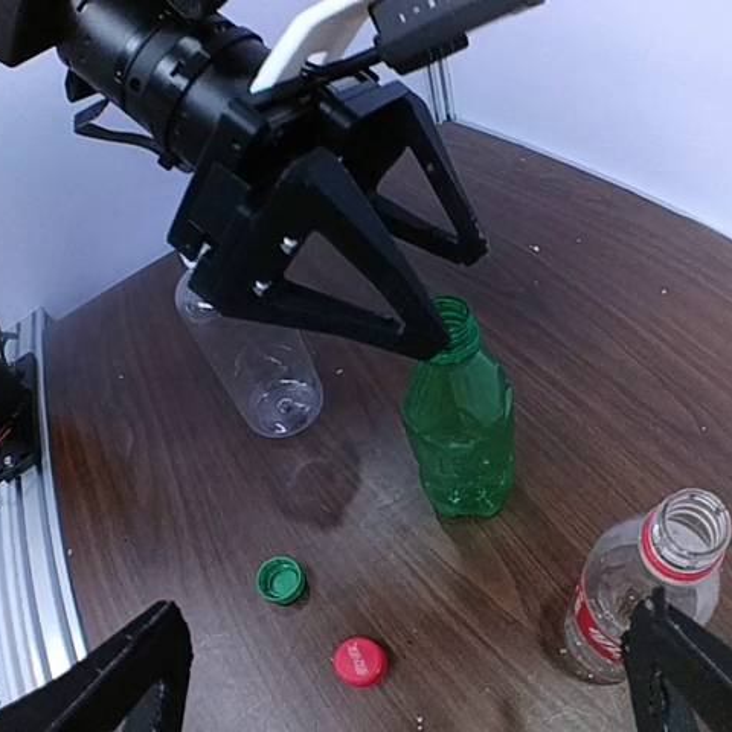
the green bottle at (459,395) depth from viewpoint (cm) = 24.1
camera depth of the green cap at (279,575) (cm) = 31.6
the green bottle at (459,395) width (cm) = 5.5
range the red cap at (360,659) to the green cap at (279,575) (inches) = 3.3
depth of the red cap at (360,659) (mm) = 262
